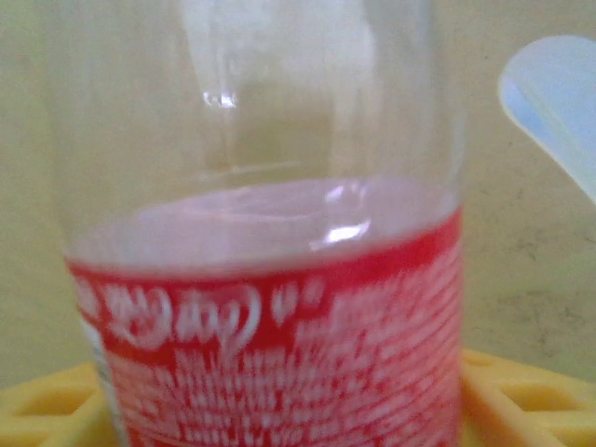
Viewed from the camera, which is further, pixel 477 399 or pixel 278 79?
pixel 278 79

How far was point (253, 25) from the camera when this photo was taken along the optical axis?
0.146 metres

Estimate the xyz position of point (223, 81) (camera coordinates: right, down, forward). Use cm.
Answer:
(-2.8, -5.7, 14.6)

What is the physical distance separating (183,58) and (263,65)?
33mm

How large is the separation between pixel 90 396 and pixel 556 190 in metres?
0.176

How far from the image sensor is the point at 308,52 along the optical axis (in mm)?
145

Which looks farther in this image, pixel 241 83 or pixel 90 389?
pixel 241 83

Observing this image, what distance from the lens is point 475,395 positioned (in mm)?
67

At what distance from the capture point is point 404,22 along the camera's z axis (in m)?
0.147

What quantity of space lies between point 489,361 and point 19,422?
0.090 meters

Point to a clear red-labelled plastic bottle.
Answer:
(271,280)

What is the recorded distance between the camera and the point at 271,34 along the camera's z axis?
0.145 m

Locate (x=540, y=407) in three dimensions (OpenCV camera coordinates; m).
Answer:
(0.047, 0.035, 0.069)

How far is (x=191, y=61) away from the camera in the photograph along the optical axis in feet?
0.482

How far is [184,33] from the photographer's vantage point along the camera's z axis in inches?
5.81

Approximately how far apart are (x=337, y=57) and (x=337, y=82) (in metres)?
0.010

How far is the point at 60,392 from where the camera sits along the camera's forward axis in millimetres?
70
